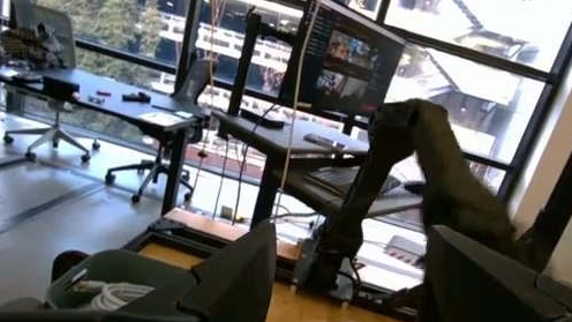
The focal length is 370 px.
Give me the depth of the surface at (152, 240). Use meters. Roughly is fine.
Estimated at 0.78 m.
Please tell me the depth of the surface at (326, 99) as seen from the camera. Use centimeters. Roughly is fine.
About 137 cm.
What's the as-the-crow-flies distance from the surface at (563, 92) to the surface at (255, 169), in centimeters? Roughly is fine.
~265 cm
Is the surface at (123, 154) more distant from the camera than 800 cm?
no
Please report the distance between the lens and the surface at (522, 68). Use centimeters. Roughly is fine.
About 305 cm.
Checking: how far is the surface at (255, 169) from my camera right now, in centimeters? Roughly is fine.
333 cm, roughly.
